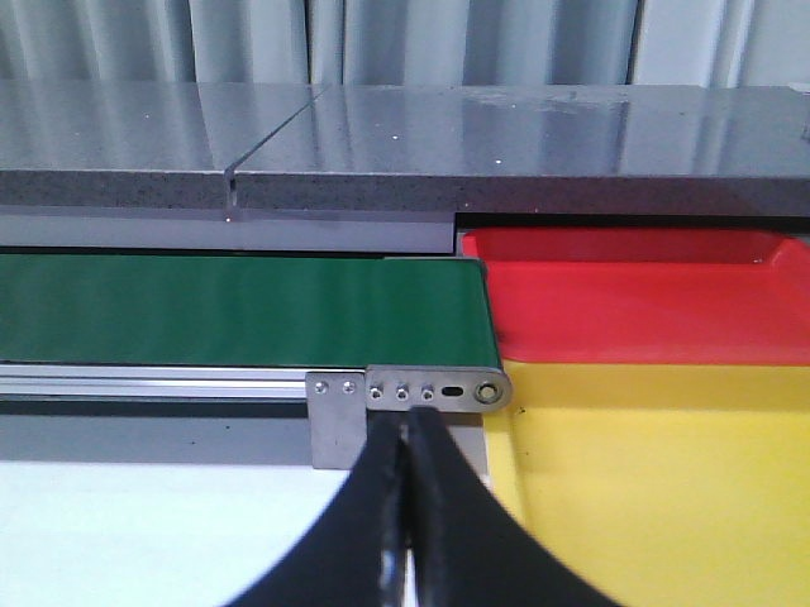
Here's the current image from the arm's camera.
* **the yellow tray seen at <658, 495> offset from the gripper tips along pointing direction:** 7 inches
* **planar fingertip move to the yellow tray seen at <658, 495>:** right by 5 inches; down by 6 inches
